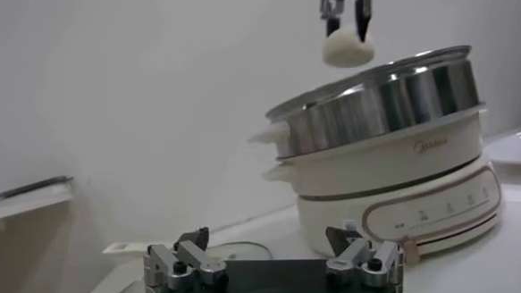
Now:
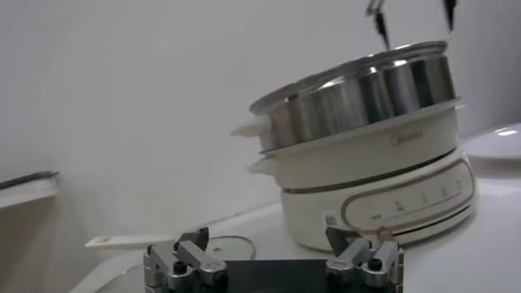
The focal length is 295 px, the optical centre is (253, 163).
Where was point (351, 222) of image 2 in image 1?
[373, 231]
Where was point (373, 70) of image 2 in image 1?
[393, 77]
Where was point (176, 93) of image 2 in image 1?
[189, 98]
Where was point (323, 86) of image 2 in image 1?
[343, 93]
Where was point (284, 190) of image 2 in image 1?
[301, 197]
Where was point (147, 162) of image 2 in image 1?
[160, 167]
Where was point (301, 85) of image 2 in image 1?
[319, 93]
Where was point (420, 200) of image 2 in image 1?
[445, 209]
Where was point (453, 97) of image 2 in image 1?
[477, 103]
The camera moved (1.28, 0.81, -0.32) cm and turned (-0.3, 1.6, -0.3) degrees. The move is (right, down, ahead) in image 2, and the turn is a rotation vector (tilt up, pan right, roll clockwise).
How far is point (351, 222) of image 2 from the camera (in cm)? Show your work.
Same point in image 1: (373, 231)
Lens distortion: small
With the camera's turn undone = (373, 231) rotated by (0.3, -1.6, 0.3) degrees = (363, 229)
Disparity in x = 363 - 351 = 12 px
Pixels from centre = 363 - 253 = 110 px
Depth = (focal length * move right - pixels from centre * move ahead) / disparity = (295 * 1.28 - 110 * (-0.32)) / 12 = (377.6 - (-35.2)) / 12 = 412.8 / 12 = 34.4 cm
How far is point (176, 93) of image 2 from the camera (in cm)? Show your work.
Same point in image 1: (189, 98)
Lens distortion: small
With the camera's turn undone = (189, 98) rotated by (0.3, -1.6, 0.3) degrees = (181, 96)
Disparity in x = 181 - 176 = 5 px, too small to triangulate
Depth by eye ~ 75.3 cm
